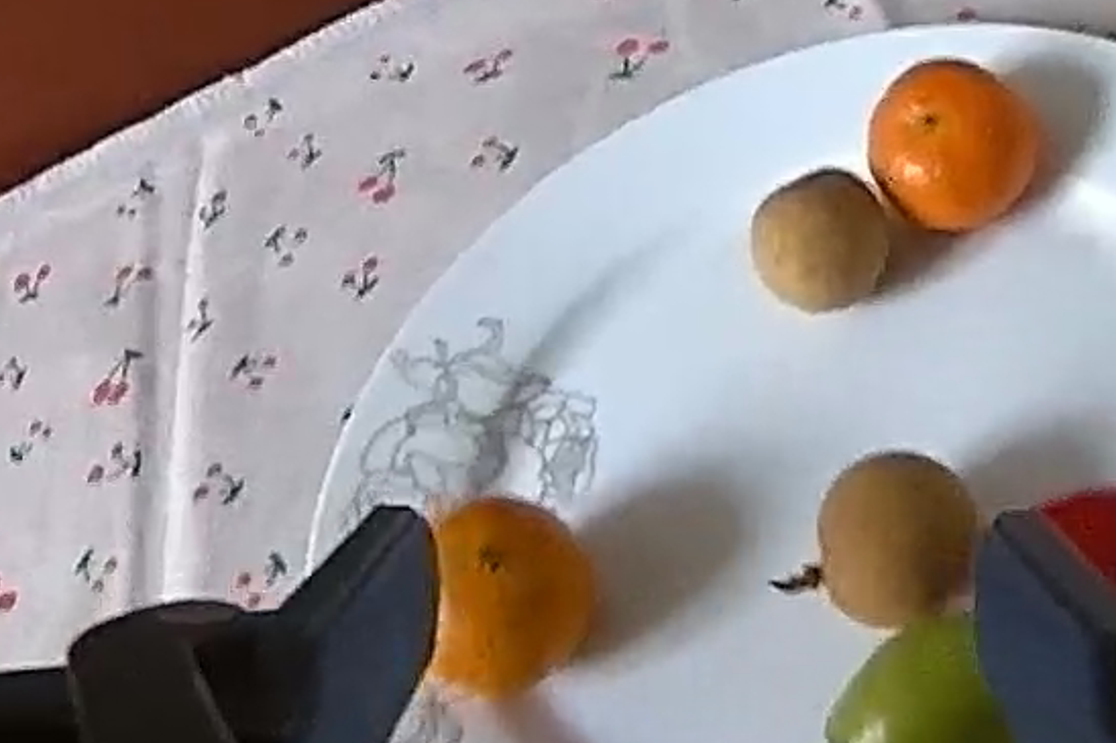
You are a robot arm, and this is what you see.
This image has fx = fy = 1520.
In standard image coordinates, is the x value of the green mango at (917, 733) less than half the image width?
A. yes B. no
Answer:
B. no
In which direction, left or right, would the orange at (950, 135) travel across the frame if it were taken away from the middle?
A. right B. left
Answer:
A. right
